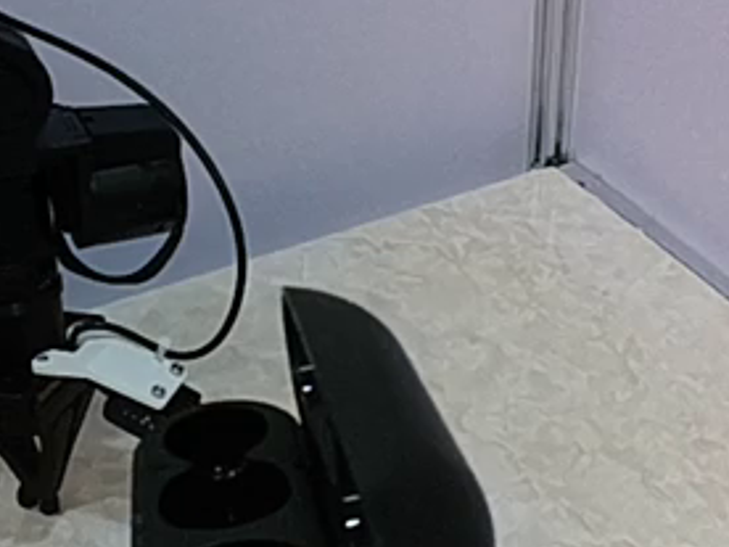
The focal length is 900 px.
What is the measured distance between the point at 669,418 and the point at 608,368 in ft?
0.196

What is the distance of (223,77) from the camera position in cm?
69.1

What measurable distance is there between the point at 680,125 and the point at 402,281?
267 millimetres

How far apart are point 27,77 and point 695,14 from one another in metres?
0.507

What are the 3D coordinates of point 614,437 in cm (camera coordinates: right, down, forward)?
(16.0, 10.3, 55.5)

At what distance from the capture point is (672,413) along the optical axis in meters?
0.570

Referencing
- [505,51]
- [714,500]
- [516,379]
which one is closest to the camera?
[714,500]

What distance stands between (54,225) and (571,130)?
1.819 feet

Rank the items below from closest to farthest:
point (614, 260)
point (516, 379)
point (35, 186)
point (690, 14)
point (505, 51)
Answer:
1. point (35, 186)
2. point (516, 379)
3. point (690, 14)
4. point (614, 260)
5. point (505, 51)

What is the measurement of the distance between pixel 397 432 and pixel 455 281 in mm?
605

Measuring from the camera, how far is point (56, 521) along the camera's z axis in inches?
19.94

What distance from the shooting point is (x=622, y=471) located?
0.532 m

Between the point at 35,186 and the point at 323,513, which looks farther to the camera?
the point at 35,186

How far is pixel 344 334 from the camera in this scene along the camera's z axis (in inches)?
4.29

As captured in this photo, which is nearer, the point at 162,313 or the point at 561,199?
the point at 162,313

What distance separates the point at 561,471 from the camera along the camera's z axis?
53.4cm

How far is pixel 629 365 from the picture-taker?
0.608m

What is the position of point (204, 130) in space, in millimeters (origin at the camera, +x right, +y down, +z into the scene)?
(-127, -114, 707)

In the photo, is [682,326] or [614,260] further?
[614,260]

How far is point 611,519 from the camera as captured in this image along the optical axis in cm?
50.3

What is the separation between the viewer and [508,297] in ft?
2.214

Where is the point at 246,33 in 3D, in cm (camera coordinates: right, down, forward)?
(-8.9, -18.7, 68.1)

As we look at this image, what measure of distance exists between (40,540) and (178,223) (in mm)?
208
